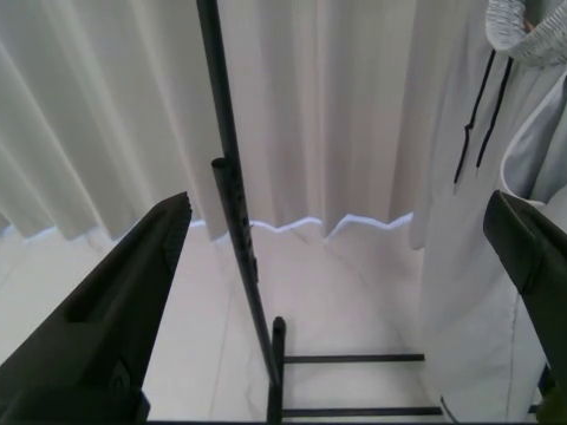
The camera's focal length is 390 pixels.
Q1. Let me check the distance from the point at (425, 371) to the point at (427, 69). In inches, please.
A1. 32.7 inches

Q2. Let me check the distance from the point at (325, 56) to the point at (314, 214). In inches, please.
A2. 23.8 inches

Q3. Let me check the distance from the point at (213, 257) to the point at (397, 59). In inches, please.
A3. 35.1 inches

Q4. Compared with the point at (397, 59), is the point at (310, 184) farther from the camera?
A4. Yes

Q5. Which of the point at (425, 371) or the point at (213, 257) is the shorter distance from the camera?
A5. The point at (425, 371)

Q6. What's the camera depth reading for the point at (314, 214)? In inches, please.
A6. 56.2 inches

